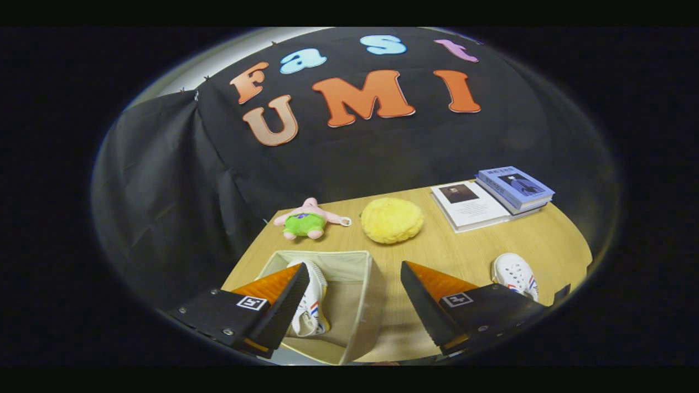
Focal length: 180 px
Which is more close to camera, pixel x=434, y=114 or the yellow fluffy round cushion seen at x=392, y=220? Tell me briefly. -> The yellow fluffy round cushion seen at x=392, y=220 is closer to the camera.
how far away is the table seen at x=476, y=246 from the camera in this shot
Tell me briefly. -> 0.345 metres, roughly.
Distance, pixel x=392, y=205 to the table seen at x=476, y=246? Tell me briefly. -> Around 0.250 metres, point to point.
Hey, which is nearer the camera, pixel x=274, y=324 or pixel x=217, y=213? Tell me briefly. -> Looks like pixel x=274, y=324.
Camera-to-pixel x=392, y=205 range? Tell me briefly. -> About 0.450 metres from the camera.
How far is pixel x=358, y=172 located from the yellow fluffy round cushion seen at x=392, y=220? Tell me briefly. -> Looks like 0.453 metres.
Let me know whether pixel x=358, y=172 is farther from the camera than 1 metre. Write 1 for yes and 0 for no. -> 0
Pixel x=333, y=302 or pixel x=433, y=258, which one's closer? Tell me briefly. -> That would be pixel x=333, y=302.
